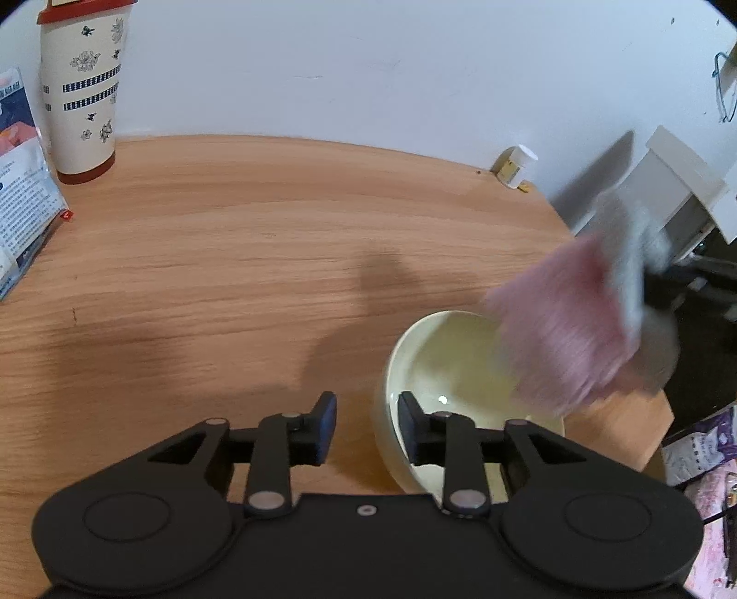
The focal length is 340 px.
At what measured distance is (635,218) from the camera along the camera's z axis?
108 mm

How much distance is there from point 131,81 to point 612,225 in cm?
39.2

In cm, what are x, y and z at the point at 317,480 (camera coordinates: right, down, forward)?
(-2.7, 9.4, 17.1)

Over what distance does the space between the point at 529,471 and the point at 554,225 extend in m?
0.531

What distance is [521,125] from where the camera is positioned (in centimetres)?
43.0

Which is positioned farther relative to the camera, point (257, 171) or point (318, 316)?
point (257, 171)

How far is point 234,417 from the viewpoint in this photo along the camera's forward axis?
0.575ft

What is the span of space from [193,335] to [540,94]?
530 millimetres

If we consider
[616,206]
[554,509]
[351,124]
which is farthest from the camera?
[351,124]

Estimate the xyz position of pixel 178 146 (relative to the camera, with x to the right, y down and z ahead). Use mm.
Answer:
(-194, -170, 285)

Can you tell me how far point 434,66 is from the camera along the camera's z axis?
32.2 centimetres

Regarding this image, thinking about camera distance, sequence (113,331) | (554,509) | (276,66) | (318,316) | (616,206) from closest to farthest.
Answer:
(554,509)
(616,206)
(113,331)
(318,316)
(276,66)

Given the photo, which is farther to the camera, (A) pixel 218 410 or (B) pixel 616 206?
(A) pixel 218 410

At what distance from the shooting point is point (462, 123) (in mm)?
408

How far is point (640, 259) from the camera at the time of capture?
4.20 inches

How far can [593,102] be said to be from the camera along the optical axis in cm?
40.5

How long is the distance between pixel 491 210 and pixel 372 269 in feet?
0.771

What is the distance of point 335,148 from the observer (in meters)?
0.373

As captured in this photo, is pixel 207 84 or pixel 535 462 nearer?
pixel 535 462

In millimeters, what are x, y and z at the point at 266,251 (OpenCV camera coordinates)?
(-75, -45, 250)

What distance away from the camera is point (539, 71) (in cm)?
34.5

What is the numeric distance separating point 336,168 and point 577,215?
25.80 inches

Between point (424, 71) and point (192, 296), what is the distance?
0.348 m
